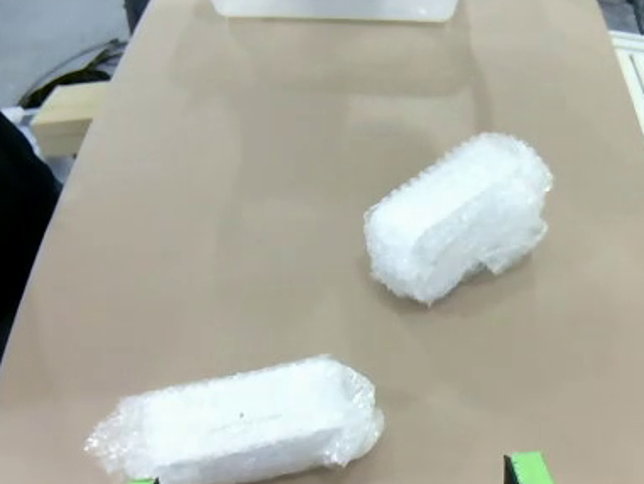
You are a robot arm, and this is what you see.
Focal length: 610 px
Tell me the distance from the viewpoint to the slim roll at (240, 427). (in centimetres)
Answer: about 36.2 centimeters
Is the spot at (227, 181) nearer the camera than the spot at (19, 467), or is it the reverse?
Answer: the spot at (19, 467)
Depth estimate for the spot at (362, 181), please. (in centimetres)
Answer: about 57.1 centimeters
Could you estimate how far the spot at (469, 259) is from the camera in centimetres?
Answer: about 46.2 centimeters
